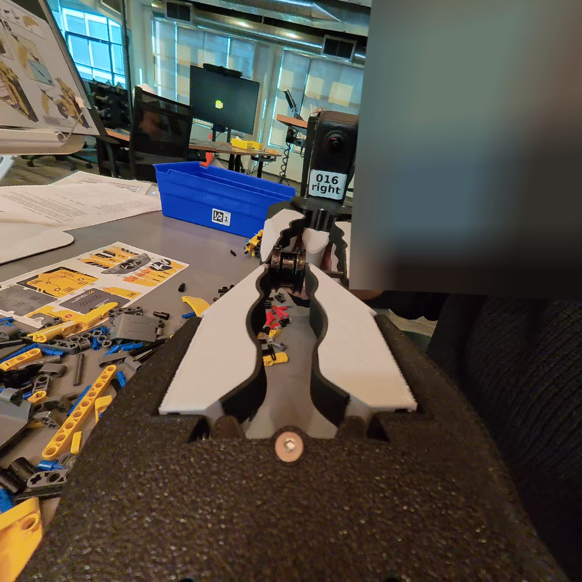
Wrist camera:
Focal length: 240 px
Q1. From the camera, how far is the spot at (69, 133)? Round it.
A1. 33cm

Q2. Has the spot at (317, 161) got more than 10cm of space between it and the camera? Return a boolean.
A2. true

Q3. For the log: distance between the spot at (325, 221) and the spot at (540, 387)? Round it.
A3. 21cm

Q4. Is the separation between the spot at (332, 260) and the camera under 10cm? Return a boolean.
A4. false

Q5. Quick one: depth of the spot at (25, 379)? Round it.
A5. 18cm

Q6. how far away is the spot at (25, 379) from the spot at (332, 260)
Round it.
A6. 27cm

